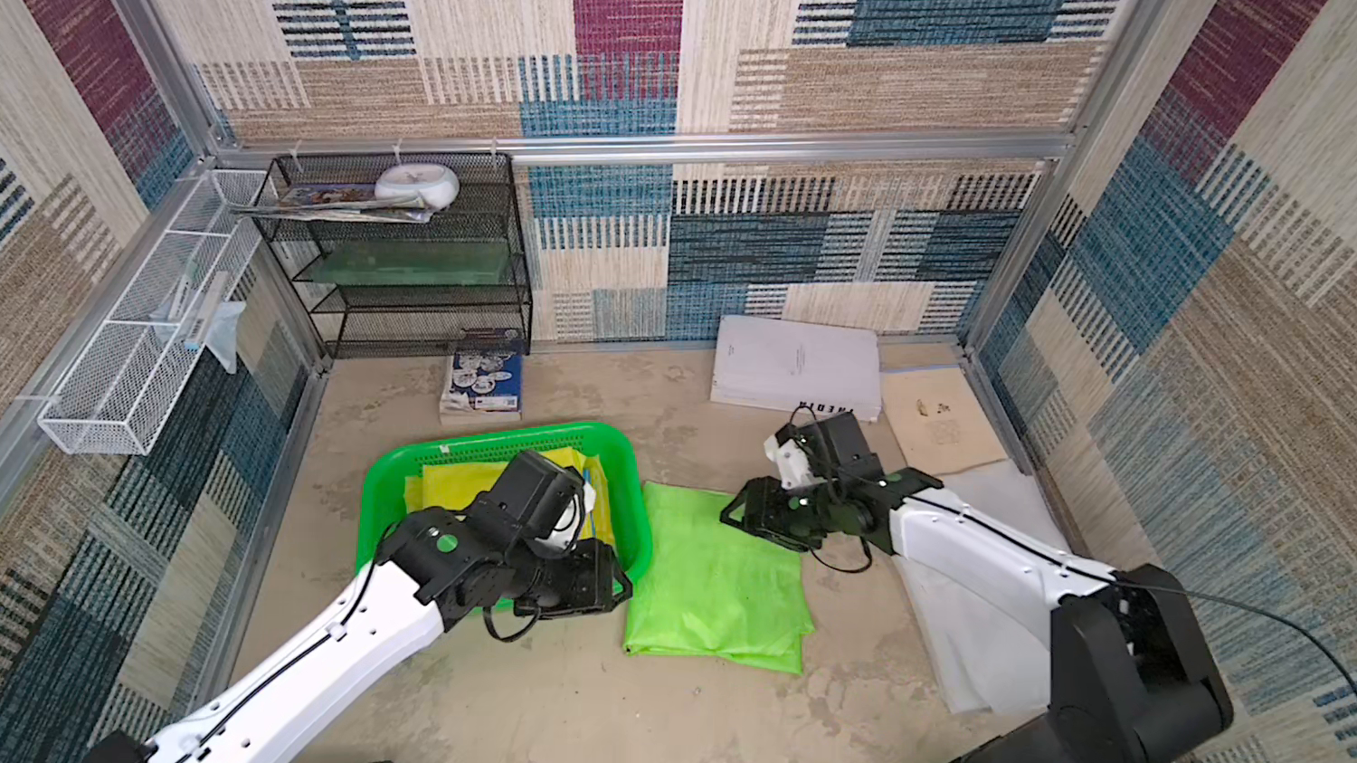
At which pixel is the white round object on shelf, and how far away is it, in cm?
(435, 186), 89.9 cm
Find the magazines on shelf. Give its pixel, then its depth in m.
(357, 205), 0.807 m
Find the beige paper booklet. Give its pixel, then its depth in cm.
(936, 426), 111.2 cm
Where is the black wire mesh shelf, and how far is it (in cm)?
(428, 252), 108.4 cm
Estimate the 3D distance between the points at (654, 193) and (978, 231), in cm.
52.6
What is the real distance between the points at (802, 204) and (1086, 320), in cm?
43.5
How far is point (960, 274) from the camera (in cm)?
116.9
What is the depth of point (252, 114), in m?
0.920
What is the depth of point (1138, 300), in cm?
87.4
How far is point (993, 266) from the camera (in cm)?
115.1
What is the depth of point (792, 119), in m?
0.951
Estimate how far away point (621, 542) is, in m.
0.963
